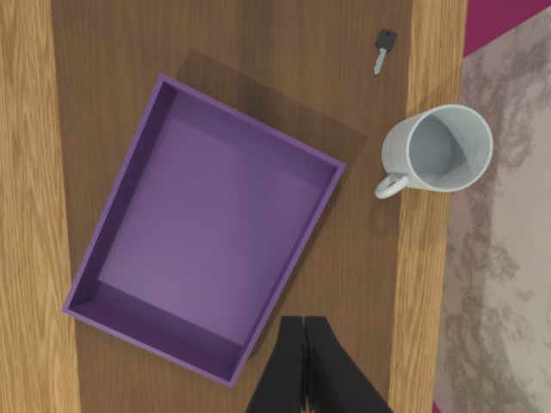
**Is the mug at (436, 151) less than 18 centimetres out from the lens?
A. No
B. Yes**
A

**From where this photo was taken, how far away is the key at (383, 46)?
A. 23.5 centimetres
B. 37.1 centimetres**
B

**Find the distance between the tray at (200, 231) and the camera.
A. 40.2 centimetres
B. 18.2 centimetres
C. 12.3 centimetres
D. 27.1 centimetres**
A

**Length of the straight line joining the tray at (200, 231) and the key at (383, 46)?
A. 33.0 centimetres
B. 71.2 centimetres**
A

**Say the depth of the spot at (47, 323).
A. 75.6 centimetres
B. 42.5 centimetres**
B

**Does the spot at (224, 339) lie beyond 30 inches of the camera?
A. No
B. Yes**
A

